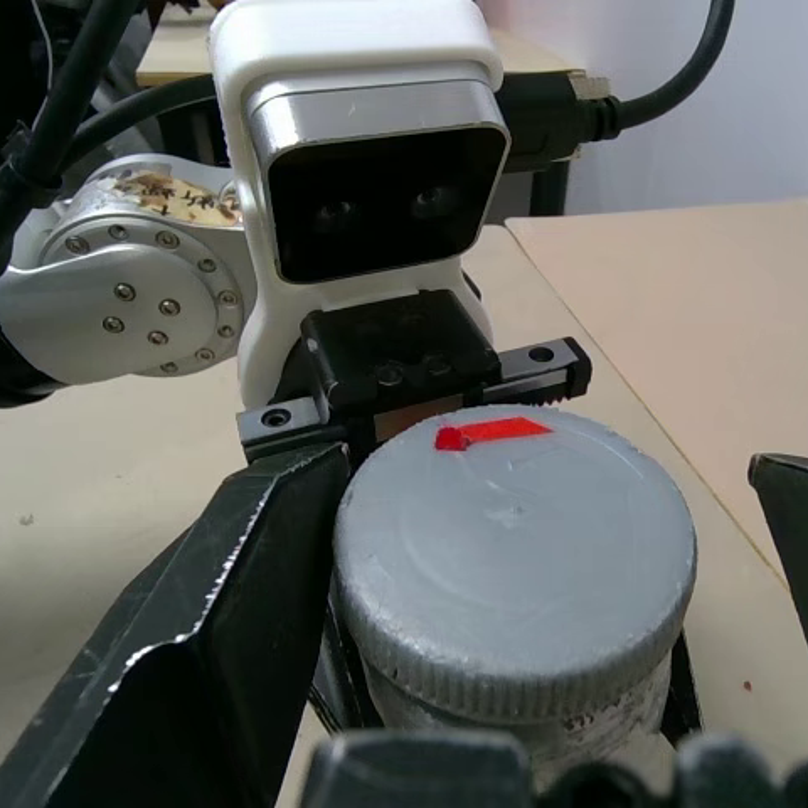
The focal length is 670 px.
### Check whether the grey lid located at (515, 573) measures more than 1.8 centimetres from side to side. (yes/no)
Yes

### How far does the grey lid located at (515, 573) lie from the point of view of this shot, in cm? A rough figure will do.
8 centimetres

